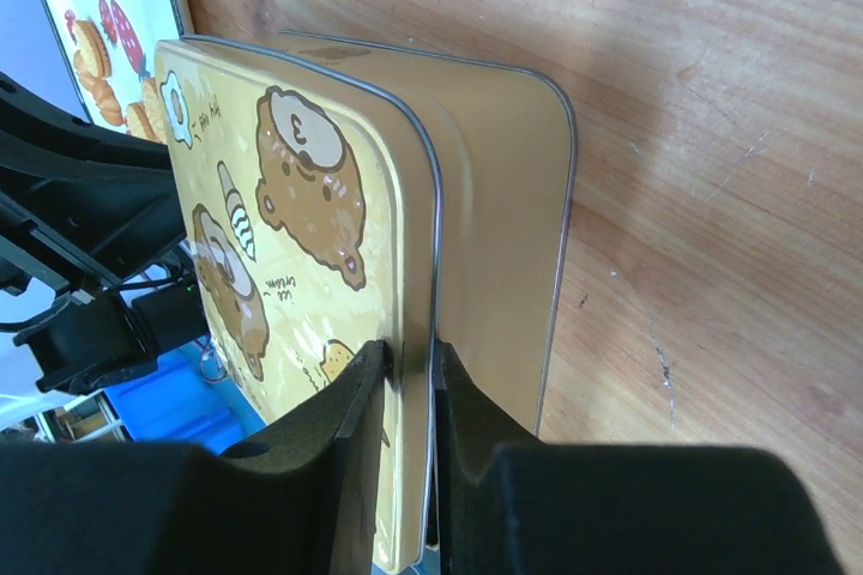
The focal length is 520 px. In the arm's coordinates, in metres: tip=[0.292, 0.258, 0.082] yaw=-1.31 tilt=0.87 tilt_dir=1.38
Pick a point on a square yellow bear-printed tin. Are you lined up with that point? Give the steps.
Square yellow bear-printed tin: pixel (374, 158)
Going straight down, the gripper lands at: (410, 352)
Gap right in the picture ≈ -0.004 m
Gap up in the picture ≈ 0.057 m
Picture right, in the arm's axes = (cos(yaw), sin(yaw)) = (cos(-1.31), sin(-1.31)) = (0.258, -0.966)
Picture up, in the arm's axes = (-sin(yaw), cos(yaw)) = (0.966, 0.258)
Move = gap right × picture right + gap up × picture up = -0.004 × (0.258, -0.966) + 0.057 × (0.966, 0.258) = (0.054, 0.019) m
Target = tip + move = (0.292, 0.258) + (0.054, 0.019) = (0.346, 0.277) m
Distance to move = √(0.054² + 0.019²) = 0.057 m
Lined up (within 0.02 m)? 0.057 ≥ 0.02, so no
